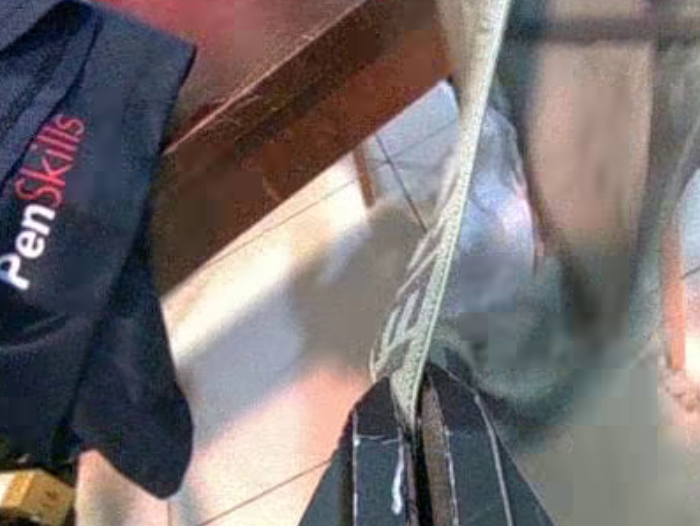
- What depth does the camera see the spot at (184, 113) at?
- 34.8 centimetres.
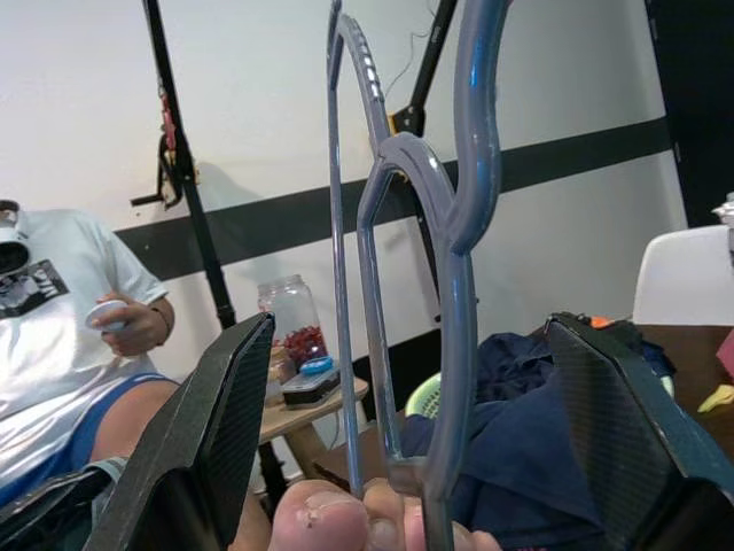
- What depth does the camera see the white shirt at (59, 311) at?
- 88.1 centimetres.
